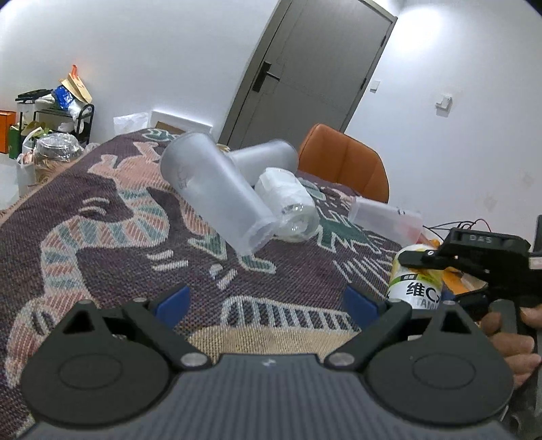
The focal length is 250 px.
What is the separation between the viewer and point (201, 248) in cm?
24.4

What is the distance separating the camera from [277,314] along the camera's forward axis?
21.5cm

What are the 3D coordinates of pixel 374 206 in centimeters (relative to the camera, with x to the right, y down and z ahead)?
(21.5, -3.9, 47.7)

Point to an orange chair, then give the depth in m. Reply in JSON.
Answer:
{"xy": [345, 162], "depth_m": 0.972}

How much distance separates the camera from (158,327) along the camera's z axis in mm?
74

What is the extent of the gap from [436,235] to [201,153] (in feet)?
2.40

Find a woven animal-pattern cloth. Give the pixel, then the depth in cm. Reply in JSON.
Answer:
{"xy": [101, 216], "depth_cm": 21.7}

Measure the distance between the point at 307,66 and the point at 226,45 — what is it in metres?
0.58

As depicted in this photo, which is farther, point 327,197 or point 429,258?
point 327,197

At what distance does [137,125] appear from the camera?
136.9 centimetres

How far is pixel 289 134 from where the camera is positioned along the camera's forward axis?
179.2 centimetres

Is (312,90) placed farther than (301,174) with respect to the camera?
Yes

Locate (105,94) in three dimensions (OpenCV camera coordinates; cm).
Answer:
(-115.4, -93.4, 133.1)

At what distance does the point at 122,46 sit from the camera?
1.18 m

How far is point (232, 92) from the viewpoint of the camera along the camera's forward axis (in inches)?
60.98

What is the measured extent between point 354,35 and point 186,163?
6.349 ft

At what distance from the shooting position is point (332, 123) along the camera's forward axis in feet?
5.89

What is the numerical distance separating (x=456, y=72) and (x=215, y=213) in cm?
147.9

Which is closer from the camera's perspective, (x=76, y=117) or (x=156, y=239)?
(x=156, y=239)

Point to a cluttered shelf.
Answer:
(54, 112)
